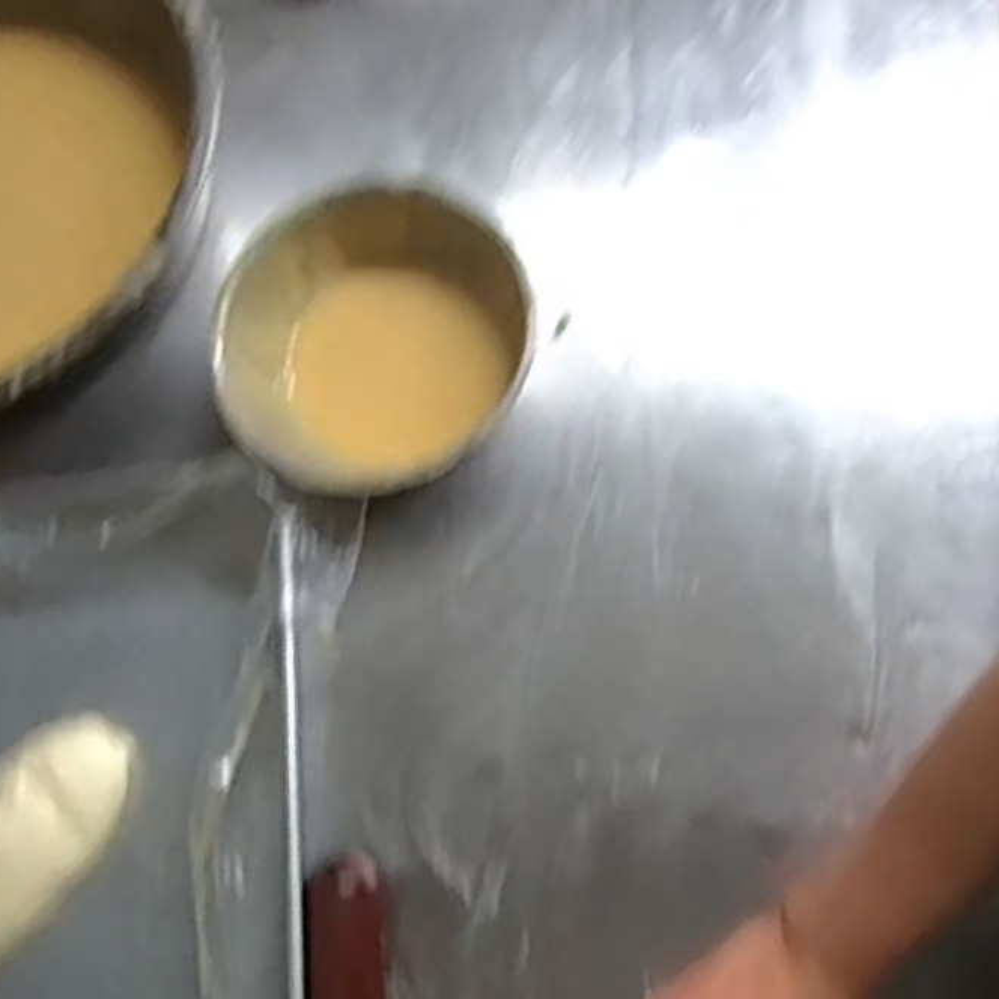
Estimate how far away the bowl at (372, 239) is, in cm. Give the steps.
Opposite edges: (213, 337), (533, 337)
Physical size: about 17.2 cm
Size in pixels = 533 - 213 = 320 px
Focal length: about 1020 px
Depth = focal length * physical size / size in pixels = 1020 * 17.2 / 320 = 54.8 cm
